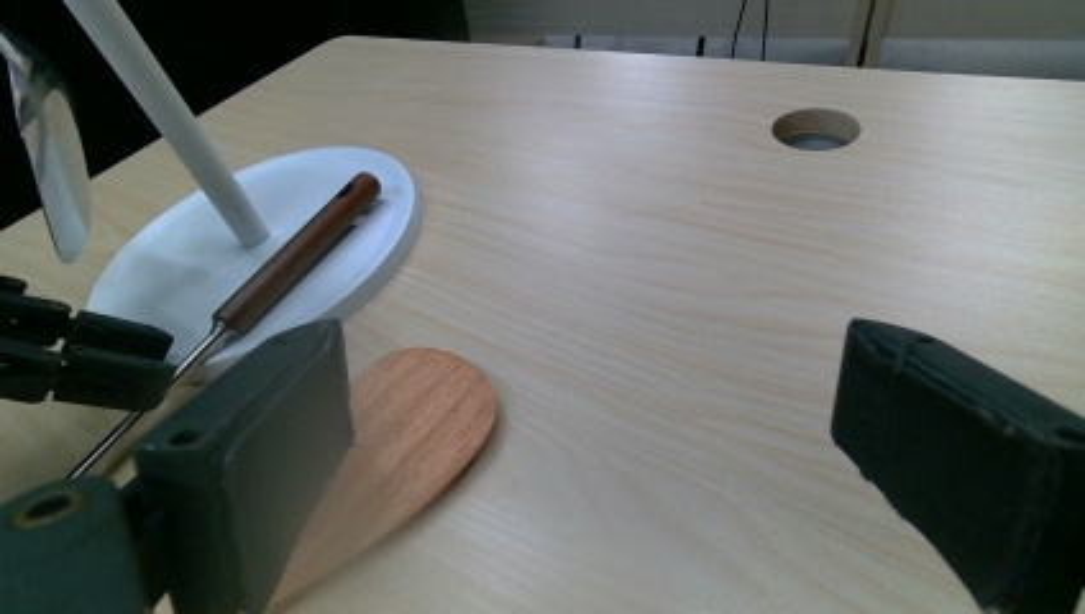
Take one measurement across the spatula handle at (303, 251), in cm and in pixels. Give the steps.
Actual size ≈ 12.1 cm
Opposite edges: (225, 327), (376, 181)
Size in the image = sqrt((376 - 225)^2 + (327 - 181)^2) = 210 px
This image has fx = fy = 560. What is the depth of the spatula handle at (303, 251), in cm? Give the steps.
Depth = focal length * actual size / size in the image = 560 * 12.1 / 210 = 32.3 cm
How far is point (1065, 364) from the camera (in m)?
0.20
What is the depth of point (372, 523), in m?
0.20
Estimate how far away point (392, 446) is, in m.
0.23
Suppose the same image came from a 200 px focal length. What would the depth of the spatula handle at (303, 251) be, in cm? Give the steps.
Depth = focal length * actual size / size in the image = 200 * 12.1 / 210 = 11.5 cm
